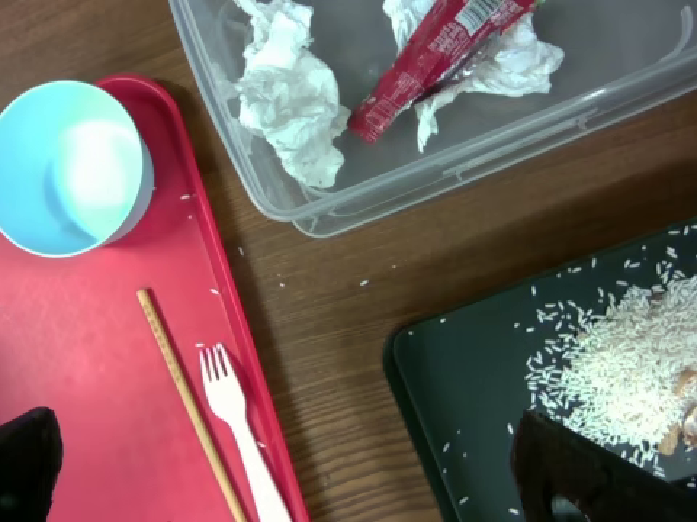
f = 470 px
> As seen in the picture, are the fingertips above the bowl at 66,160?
no
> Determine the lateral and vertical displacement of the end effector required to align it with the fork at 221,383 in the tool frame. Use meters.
0.047 to the left, then 0.146 down
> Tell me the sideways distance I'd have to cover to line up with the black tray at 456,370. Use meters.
0.113 to the right
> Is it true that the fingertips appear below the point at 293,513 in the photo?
no
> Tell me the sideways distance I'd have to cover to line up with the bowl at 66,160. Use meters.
0.170 to the left
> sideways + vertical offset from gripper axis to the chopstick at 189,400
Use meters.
0.071 to the left, then 0.162 down
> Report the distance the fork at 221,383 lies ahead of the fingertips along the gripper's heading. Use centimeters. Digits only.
19.3
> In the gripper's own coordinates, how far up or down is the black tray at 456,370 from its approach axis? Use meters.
0.127 down
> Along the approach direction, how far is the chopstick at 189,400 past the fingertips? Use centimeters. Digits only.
19.3
